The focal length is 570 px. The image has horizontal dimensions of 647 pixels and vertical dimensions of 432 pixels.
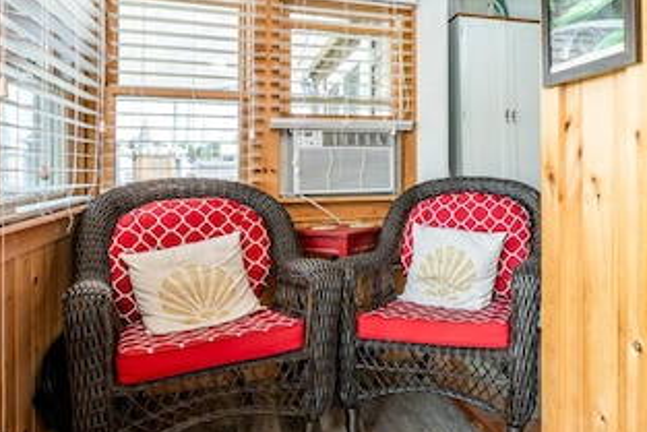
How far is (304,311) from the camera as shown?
2.15 m

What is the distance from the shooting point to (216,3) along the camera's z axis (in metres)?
2.89

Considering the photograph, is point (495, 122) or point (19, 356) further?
point (495, 122)

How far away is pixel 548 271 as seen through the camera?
162cm

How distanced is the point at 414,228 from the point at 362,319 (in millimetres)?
580

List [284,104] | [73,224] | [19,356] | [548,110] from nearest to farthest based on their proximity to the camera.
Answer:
[548,110] < [19,356] < [73,224] < [284,104]

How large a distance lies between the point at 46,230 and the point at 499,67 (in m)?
2.24

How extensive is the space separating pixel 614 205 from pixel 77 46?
2.13 m

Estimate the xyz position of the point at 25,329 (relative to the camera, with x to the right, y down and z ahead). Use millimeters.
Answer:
(-884, 351, 2042)

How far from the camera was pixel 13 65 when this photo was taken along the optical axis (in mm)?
1872

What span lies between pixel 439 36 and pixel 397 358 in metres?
1.75

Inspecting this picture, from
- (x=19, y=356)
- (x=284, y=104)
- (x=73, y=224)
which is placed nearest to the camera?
(x=19, y=356)

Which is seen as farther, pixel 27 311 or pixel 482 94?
pixel 482 94

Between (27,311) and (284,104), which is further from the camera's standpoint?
(284,104)

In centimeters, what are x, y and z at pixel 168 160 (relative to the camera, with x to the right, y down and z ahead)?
(-68, -26, 290)

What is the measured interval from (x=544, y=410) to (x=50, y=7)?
208 cm

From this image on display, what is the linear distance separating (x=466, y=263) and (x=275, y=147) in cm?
122

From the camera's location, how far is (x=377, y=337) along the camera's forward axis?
6.64ft

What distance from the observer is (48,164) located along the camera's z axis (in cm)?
229

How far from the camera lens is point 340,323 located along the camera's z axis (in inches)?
82.7

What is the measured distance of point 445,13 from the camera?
301 centimetres

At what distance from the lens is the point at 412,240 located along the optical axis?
8.20ft

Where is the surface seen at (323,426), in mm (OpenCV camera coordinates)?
(24, 843, 2355)
